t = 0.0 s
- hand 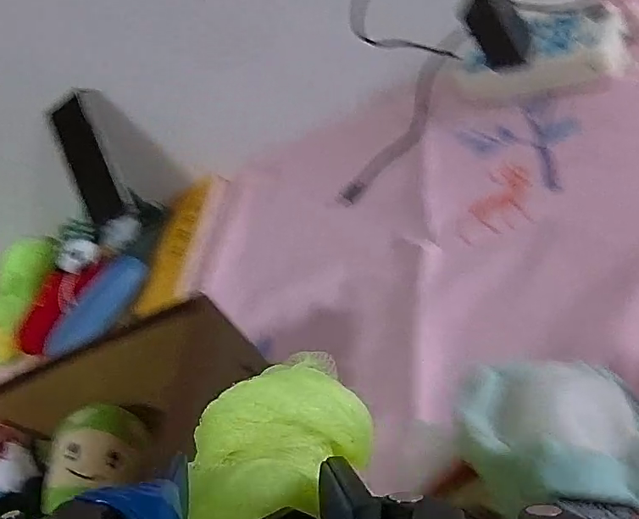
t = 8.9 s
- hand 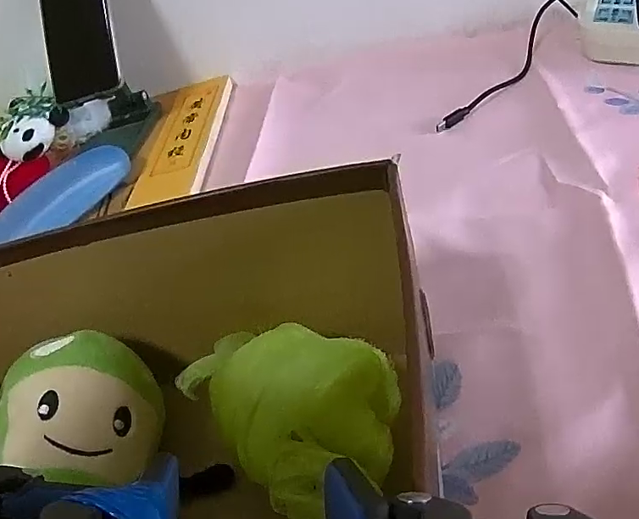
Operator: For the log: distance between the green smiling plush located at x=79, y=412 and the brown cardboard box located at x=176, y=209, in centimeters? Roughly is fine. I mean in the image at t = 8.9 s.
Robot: Around 10 centimeters
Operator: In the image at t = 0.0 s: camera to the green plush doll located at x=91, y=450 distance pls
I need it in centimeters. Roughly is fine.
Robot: Around 44 centimeters
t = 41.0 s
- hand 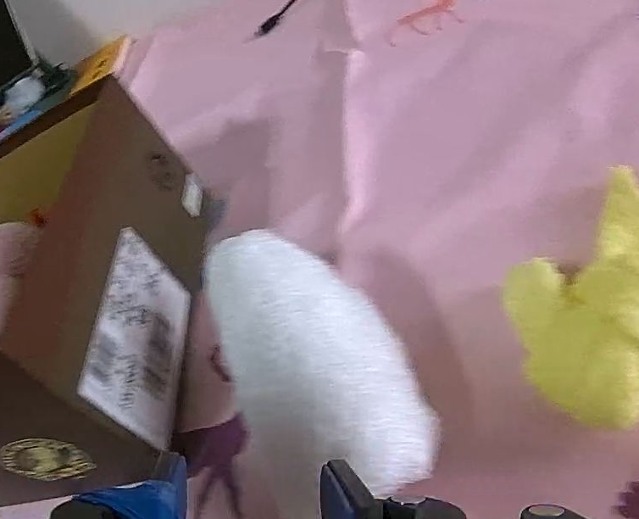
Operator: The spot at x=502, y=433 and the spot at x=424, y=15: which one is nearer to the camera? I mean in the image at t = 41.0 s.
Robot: The spot at x=502, y=433
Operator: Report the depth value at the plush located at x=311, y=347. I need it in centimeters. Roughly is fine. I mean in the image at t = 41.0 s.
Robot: Around 22 centimeters
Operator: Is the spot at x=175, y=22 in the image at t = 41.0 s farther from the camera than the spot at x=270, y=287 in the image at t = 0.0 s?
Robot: Yes
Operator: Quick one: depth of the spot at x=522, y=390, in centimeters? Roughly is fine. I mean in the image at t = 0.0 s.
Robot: Around 24 centimeters
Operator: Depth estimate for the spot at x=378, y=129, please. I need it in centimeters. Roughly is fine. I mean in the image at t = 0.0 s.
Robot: Around 67 centimeters
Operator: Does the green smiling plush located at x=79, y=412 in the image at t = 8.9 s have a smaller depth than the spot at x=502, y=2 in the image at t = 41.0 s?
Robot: Yes
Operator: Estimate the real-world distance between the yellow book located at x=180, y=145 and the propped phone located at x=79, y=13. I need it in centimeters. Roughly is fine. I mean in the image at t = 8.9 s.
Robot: Around 16 centimeters
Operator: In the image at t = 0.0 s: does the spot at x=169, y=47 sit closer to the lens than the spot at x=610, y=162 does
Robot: No
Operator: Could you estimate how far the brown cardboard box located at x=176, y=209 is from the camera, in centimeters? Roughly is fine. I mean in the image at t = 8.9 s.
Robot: Around 26 centimeters
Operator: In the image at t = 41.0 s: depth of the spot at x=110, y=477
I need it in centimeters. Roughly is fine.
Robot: Around 28 centimeters
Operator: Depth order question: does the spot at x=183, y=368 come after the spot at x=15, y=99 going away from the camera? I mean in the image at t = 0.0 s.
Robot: No
